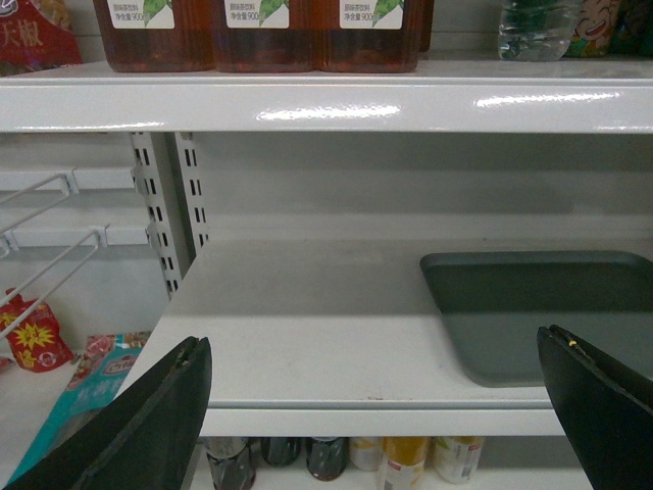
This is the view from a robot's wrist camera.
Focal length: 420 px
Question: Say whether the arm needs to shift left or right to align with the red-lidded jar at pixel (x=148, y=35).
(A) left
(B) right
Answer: (A)

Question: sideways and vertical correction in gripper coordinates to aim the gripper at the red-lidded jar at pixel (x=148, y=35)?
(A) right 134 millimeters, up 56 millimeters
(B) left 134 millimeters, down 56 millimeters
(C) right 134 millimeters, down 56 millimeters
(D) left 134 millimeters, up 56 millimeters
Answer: (D)

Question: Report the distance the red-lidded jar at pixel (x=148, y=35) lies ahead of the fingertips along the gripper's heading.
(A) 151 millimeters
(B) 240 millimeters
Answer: (B)

